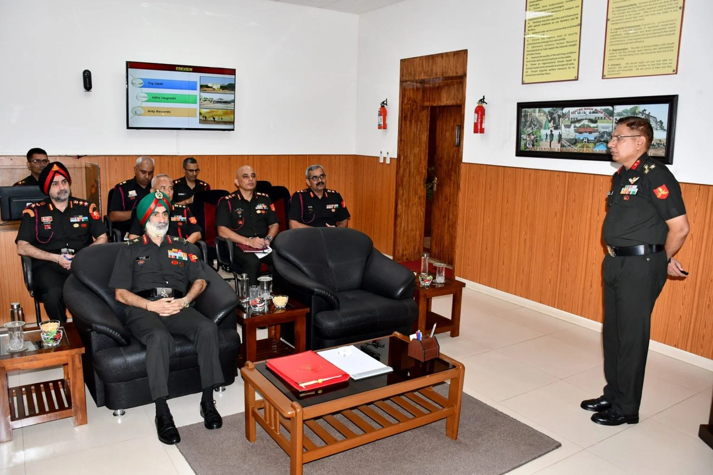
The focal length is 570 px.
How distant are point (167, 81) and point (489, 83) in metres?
3.64

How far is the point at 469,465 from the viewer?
2.87 m

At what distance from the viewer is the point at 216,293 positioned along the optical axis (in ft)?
11.7

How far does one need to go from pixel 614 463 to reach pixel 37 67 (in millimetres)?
6261

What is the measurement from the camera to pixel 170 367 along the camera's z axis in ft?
10.7

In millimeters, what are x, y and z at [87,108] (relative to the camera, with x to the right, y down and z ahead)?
(-2945, -1415, 6258)

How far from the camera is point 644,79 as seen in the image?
4.45m

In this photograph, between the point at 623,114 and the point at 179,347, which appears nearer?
the point at 179,347

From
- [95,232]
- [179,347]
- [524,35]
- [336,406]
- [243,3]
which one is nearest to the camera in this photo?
[336,406]

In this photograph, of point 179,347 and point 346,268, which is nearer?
point 179,347

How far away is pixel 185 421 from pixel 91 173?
3986mm

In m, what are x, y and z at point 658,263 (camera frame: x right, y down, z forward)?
(1.67, 0.14, 3.16)

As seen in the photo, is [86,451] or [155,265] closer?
[86,451]

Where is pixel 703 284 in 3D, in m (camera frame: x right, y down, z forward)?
(2.56, 0.35, 4.21)

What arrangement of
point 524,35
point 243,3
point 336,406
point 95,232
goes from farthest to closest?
point 243,3, point 524,35, point 95,232, point 336,406

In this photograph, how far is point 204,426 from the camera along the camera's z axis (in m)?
3.16

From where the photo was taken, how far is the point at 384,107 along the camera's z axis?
7441 millimetres

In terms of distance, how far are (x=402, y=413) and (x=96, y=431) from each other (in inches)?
65.9

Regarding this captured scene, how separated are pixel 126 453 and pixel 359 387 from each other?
1.25m

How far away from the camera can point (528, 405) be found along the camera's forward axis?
3.54 m

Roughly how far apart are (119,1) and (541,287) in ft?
17.7

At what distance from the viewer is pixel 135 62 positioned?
20.9ft

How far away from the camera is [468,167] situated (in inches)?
245
